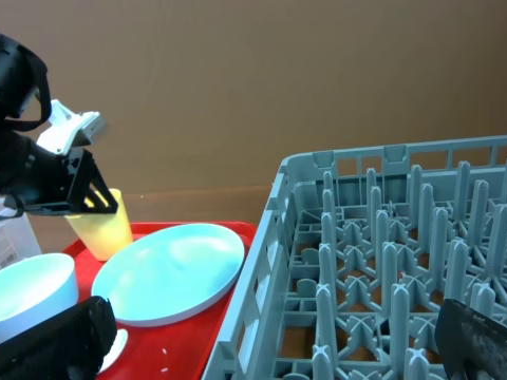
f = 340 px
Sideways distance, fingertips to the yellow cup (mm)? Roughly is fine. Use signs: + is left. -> +229
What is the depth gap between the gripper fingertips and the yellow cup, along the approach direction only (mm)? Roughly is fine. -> 319
